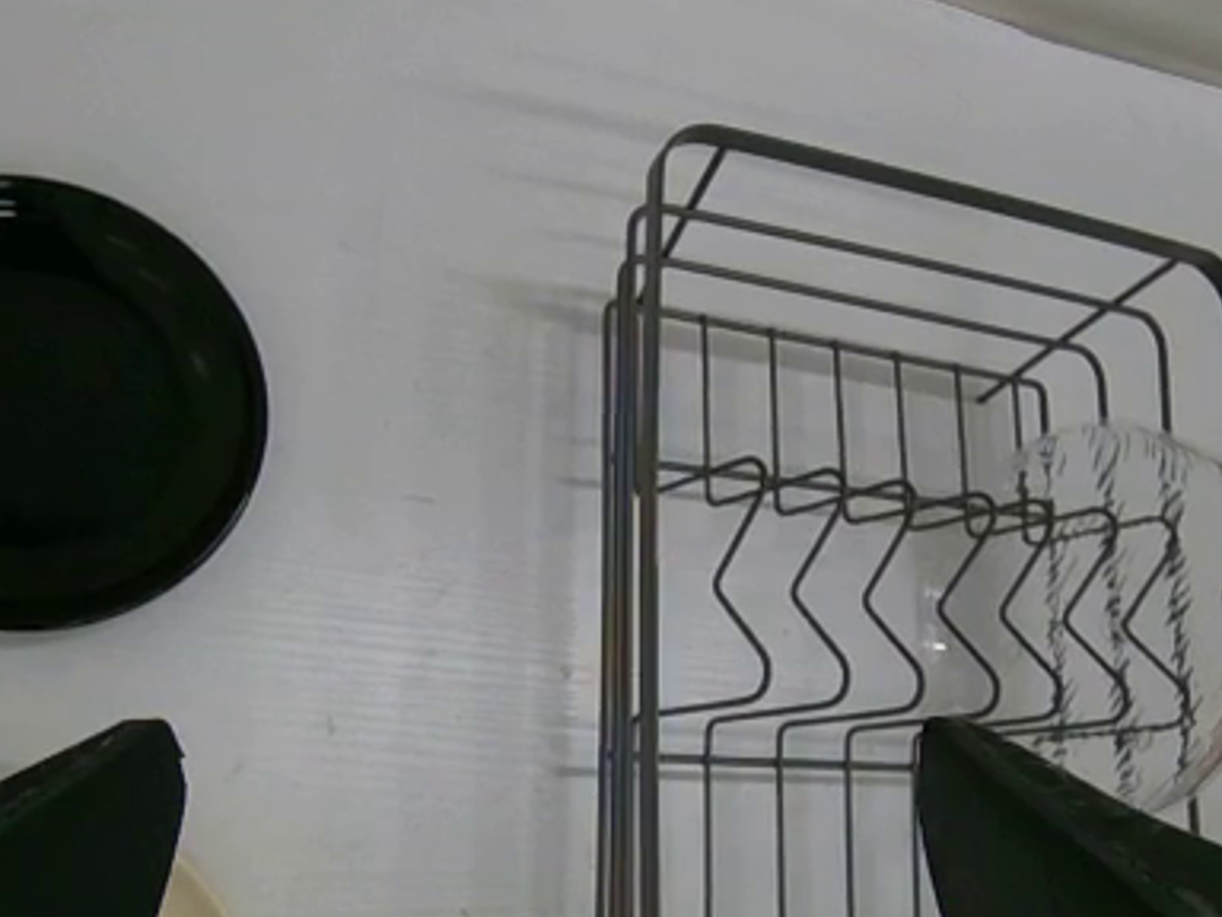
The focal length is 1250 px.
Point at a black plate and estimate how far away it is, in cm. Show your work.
Pixel: (11, 396)
Opposite edges: (7, 176), (7, 632)
Span in the image = 632 - 176 = 456 px
Real span ≈ 15.0 cm
Depth = focal length · real span / span in the image = 1250 · 15.0 / 456 = 41.1 cm
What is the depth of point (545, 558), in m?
0.47
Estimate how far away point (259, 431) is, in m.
0.42
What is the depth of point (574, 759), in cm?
45.7
